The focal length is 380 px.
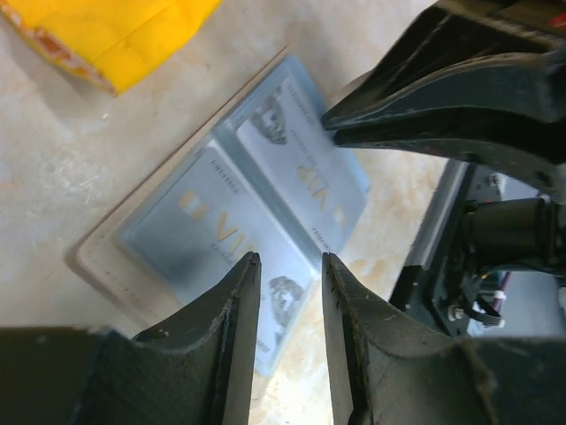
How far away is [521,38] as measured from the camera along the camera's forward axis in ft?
0.399

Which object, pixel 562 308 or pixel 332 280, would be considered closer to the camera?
pixel 332 280

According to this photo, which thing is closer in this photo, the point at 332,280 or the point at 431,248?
the point at 332,280

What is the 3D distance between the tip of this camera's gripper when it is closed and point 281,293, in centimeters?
4.9

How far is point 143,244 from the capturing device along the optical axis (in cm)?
14.6

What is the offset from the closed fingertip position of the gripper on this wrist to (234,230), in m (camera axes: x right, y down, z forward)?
(-0.025, -0.011, 0.026)

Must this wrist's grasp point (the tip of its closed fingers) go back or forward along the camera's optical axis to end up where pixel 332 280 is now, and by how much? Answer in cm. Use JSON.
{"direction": "back", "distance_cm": 3.7}

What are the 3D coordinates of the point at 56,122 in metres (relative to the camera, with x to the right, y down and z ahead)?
(-0.076, -0.030, 0.129)

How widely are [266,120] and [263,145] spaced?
0.043 ft

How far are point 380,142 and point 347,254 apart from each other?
0.242ft

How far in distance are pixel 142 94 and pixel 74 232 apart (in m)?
0.059

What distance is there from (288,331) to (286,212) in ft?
0.198

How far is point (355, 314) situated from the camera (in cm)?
8.5

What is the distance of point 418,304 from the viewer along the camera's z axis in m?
0.286

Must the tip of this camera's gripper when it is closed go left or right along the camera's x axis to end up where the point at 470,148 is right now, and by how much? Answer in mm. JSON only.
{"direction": "right", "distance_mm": 78}

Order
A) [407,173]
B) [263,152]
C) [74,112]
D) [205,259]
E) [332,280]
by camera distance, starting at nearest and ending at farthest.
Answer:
[332,280]
[74,112]
[205,259]
[263,152]
[407,173]

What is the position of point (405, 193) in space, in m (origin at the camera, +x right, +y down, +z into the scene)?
(0.094, -0.015, 0.291)

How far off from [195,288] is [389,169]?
177mm

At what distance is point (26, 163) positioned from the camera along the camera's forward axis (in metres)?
0.122

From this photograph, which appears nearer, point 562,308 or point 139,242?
point 139,242

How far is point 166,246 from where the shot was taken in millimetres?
152

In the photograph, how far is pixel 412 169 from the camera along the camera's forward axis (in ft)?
0.997

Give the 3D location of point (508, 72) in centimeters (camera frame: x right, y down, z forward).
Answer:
(7.2, -4.5, 12.0)

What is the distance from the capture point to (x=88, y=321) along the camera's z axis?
0.428ft

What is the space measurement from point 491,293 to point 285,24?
315 millimetres

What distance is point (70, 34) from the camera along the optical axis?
115mm

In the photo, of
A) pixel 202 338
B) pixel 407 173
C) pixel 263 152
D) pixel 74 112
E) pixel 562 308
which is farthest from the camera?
pixel 562 308
